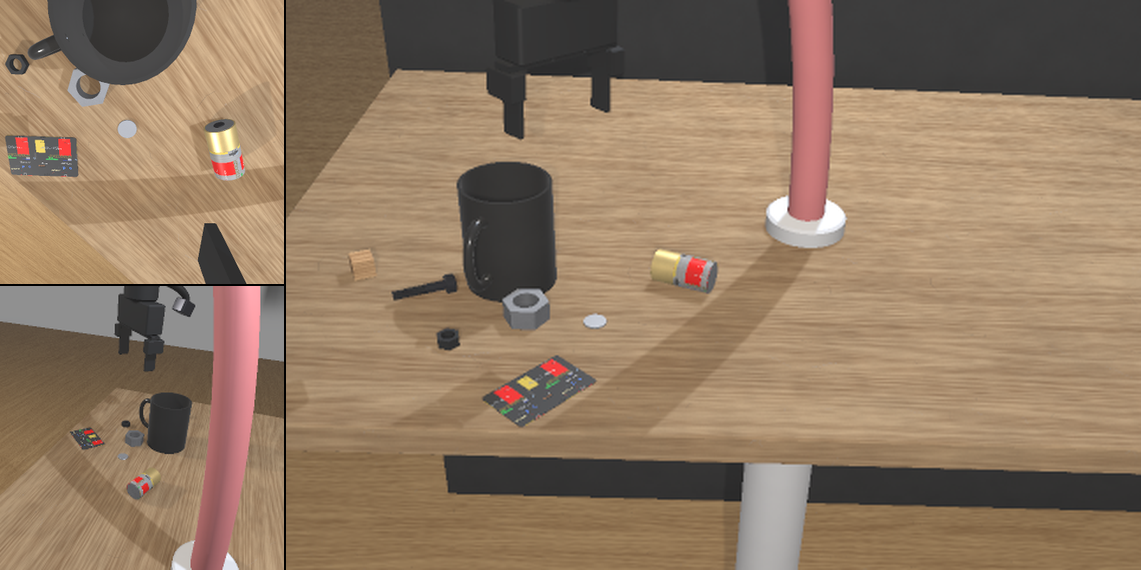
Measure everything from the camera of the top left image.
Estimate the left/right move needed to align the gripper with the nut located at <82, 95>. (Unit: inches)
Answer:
1.1 left
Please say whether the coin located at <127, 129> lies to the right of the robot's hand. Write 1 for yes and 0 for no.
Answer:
1
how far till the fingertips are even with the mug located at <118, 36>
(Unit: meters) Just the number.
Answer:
0.197
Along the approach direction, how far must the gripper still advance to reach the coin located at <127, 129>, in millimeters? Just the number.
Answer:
199
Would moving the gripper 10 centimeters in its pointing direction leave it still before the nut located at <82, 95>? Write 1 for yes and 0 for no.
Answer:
1
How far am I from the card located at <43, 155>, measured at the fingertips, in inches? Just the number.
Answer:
9.0
